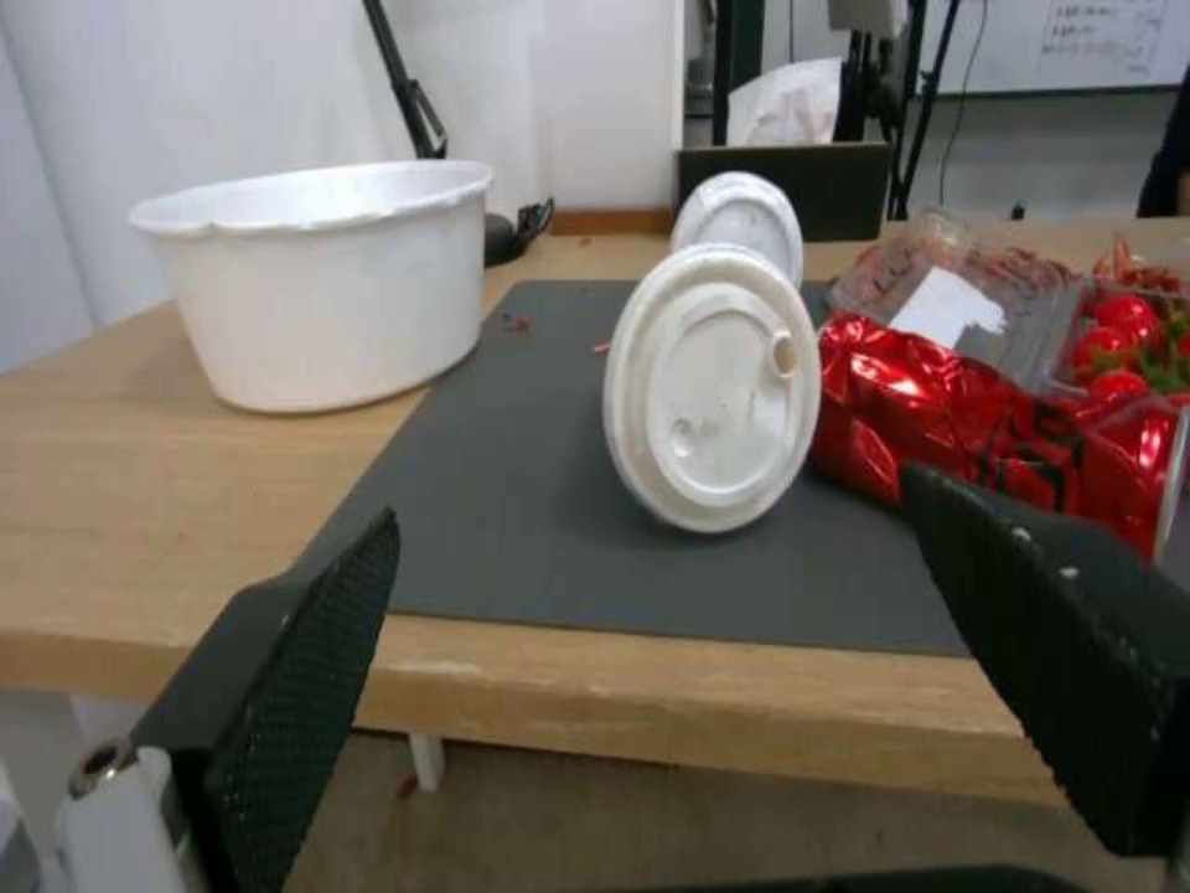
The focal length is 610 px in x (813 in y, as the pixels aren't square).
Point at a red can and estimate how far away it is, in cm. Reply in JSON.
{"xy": [966, 414], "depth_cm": 24.8}
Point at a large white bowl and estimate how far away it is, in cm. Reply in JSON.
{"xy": [316, 284], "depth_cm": 33.8}
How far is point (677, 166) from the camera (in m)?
0.666
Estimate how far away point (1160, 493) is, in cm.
19.6
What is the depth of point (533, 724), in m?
0.207
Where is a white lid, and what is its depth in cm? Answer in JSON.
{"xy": [712, 386], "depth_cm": 23.4}
